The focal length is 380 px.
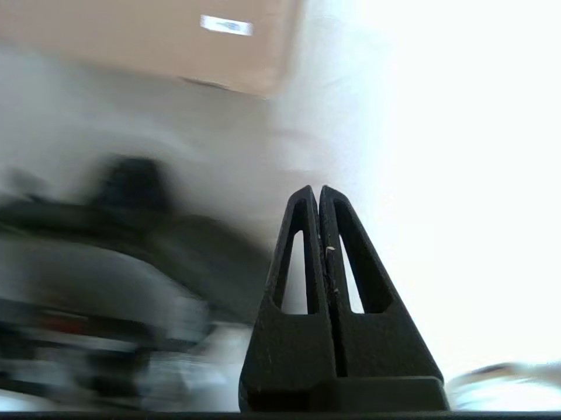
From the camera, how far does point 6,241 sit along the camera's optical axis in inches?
15.07

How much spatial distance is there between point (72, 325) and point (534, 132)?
58.9 centimetres

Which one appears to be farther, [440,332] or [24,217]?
[440,332]

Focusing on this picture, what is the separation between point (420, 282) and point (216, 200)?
0.345 m

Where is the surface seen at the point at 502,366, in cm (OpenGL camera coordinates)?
(37.9, -26.6, -63.8)

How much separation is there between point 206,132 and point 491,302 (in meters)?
0.505

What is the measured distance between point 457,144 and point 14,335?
0.603m

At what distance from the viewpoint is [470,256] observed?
55.6 centimetres

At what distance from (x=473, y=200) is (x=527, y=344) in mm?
286

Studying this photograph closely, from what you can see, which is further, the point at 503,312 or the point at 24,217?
the point at 503,312

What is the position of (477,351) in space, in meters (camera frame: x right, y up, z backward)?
(0.334, -0.240, -0.637)

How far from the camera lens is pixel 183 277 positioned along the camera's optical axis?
1.250 feet

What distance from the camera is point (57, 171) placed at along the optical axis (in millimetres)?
636

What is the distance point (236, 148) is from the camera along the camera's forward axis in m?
0.552

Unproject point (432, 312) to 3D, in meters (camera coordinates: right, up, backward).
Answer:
(0.249, -0.168, -0.618)

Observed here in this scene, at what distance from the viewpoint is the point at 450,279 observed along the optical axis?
58.1cm

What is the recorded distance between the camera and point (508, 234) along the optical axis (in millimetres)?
527

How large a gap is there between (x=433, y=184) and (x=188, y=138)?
352mm

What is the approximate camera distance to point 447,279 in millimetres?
582

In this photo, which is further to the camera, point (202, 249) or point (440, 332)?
point (440, 332)

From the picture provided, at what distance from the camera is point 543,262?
1.757 ft
